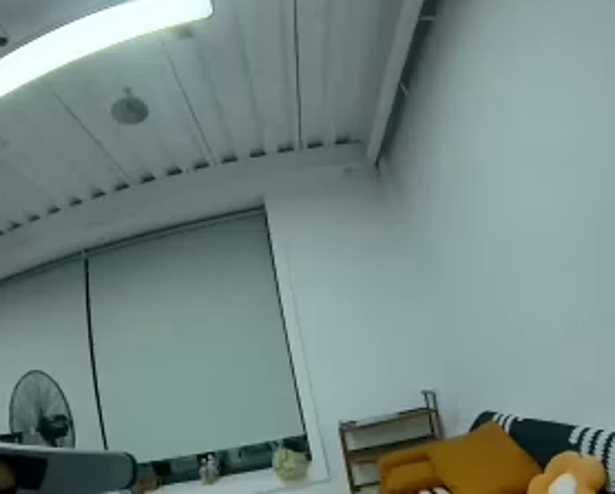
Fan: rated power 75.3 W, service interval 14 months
**Question:** Who's closer to the camera, the surface at (x=169, y=426) or the pillows at (x=485, y=468)?
**Answer:** The pillows at (x=485, y=468)

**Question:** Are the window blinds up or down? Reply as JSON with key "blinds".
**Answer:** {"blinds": "down"}

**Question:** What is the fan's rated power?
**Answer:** 75.3 W

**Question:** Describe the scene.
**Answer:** This is a tilted, wide-angle view of a room with pale walls, a ribbed ceiling and a bright light. A large window is covered by blinds, with a fan in front of it and small items along the sill. At the lower right are a small shelf rack and several cushions, including a flower-shaped one.

**Question:** What depth does the camera see the surface at (x=445, y=470) at? Roughly is fine. Say it as you would aloud.
**Answer:** One hundred sixteen centimetres

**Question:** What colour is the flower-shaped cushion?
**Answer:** Orange with a white centre

